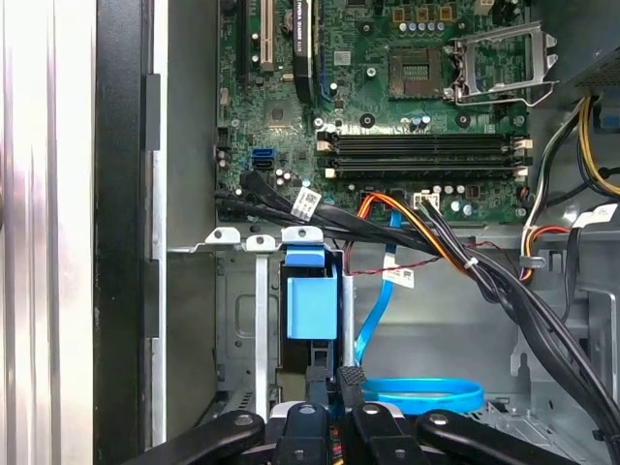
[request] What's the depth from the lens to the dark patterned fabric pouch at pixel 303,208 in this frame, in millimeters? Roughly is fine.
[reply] There isn't a dark patterned fabric pouch in this view.
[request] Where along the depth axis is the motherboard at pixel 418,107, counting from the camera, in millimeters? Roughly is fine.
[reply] approximately 303 mm
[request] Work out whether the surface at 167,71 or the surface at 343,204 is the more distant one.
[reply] the surface at 343,204
